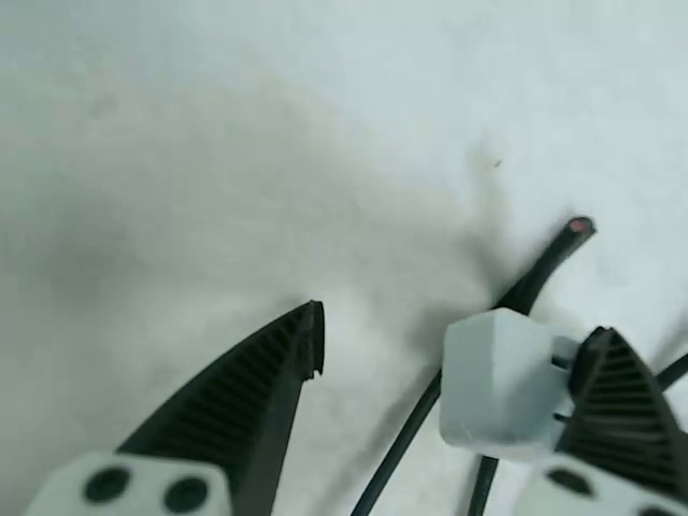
> Depth estimate for the pale plug near (496,377), please.
(A) 7.4 cm (B) 11.8 cm (C) 4.7 cm
(B) 11.8 cm
> the depth at the spot at pixel (106,484)?
(A) 5.0 cm (B) 7.2 cm
(B) 7.2 cm
> Guess how far the spot at pixel (167,292) is from the lens.
(A) 7.0 cm (B) 9.9 cm (C) 14.0 cm
(C) 14.0 cm
